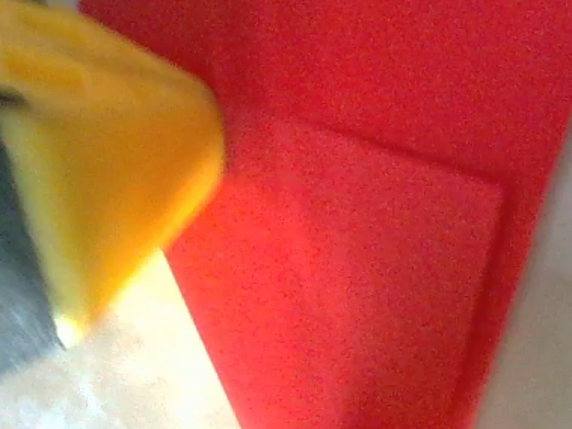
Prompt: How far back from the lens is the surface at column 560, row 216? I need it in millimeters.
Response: 73 millimetres

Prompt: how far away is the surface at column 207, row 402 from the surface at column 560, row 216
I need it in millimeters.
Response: 78 millimetres

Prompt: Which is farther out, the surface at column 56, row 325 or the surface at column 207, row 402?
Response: the surface at column 207, row 402

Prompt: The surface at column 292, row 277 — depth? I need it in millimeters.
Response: 101 millimetres

